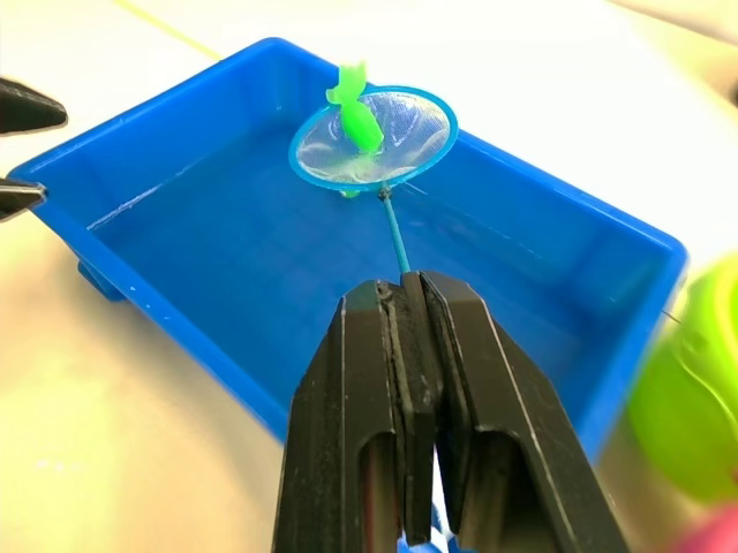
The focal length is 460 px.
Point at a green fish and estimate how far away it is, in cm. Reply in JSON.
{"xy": [356, 114], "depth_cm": 19.7}
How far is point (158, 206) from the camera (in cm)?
29.5
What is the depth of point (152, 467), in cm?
21.7
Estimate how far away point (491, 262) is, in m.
0.276
